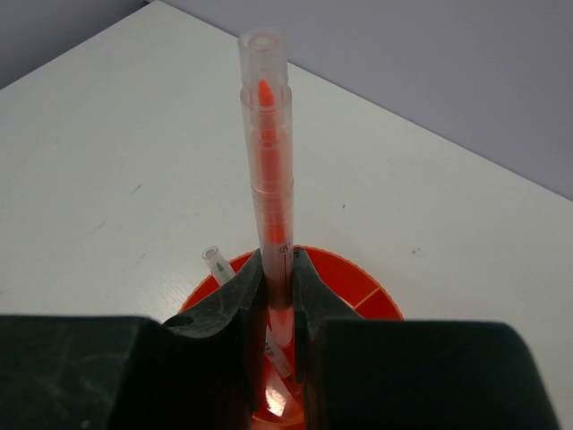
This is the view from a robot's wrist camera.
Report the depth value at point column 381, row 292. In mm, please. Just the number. 215
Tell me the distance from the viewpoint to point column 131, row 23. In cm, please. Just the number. 55.8
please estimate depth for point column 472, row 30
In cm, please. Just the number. 30.0
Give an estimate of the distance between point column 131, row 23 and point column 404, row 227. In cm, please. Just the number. 53.3
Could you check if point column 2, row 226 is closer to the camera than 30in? Yes
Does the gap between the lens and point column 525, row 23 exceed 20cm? Yes
